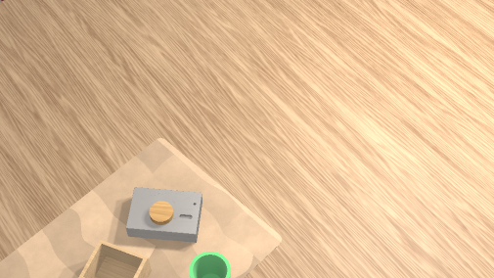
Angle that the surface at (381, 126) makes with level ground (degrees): 0 deg
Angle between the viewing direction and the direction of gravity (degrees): 36 deg
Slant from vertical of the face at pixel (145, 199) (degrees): 90 deg
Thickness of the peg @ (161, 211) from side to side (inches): 1.3 inches
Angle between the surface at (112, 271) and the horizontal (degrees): 0 deg
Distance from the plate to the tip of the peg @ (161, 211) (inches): 0.4 inches
